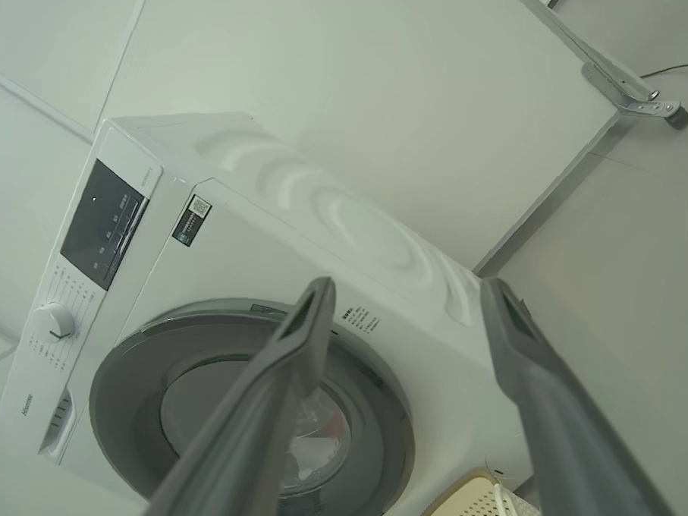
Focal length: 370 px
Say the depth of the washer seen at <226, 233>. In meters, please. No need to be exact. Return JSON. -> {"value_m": 0.41}
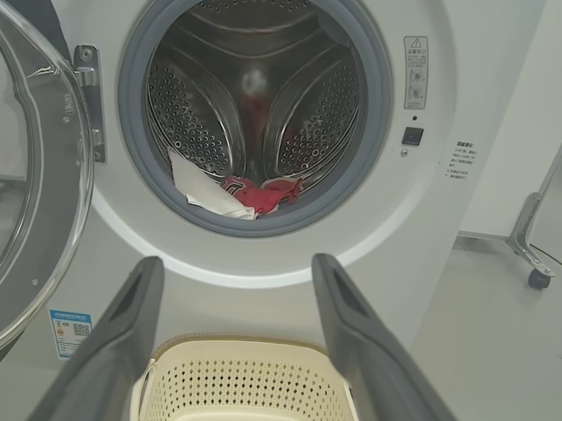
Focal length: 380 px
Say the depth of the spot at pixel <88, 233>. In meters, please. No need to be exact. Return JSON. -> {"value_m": 0.40}
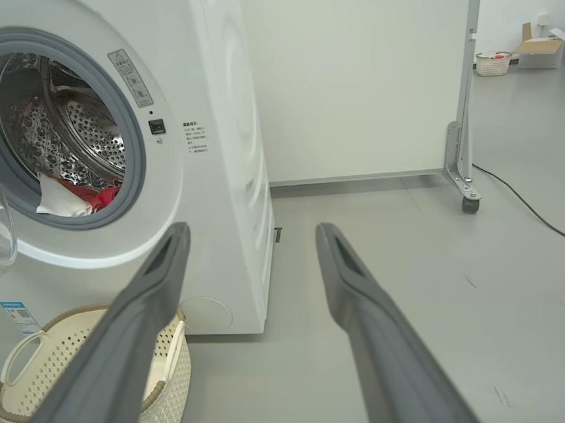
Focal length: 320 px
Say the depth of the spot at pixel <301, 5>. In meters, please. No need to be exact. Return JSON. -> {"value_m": 0.78}
